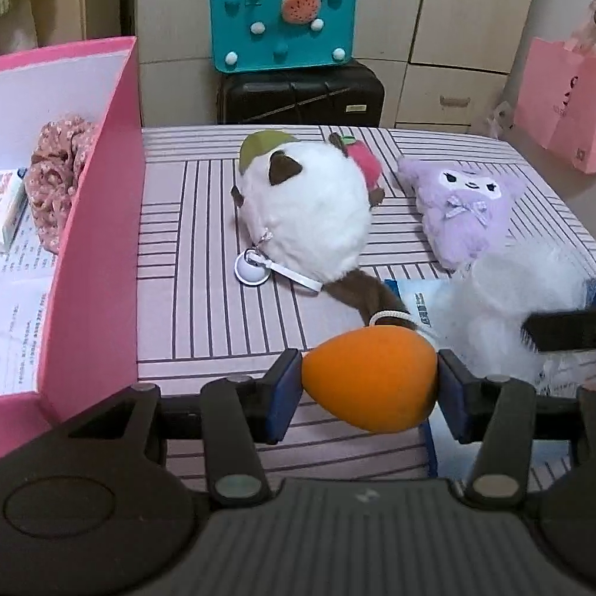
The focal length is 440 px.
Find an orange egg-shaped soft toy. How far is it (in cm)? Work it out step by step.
Pixel: (374, 378)
Opposite edges: (369, 326), (369, 430)
Span in pixels = 430 - 326 = 104 px
True span ≈ 3.4 cm
Depth = focal length * true span / span in pixels = 440 * 3.4 / 104 = 14.4 cm
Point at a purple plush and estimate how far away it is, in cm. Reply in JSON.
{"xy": [465, 207], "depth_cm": 28.7}
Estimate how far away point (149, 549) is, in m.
0.040
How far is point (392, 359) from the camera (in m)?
0.134
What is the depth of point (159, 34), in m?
0.814
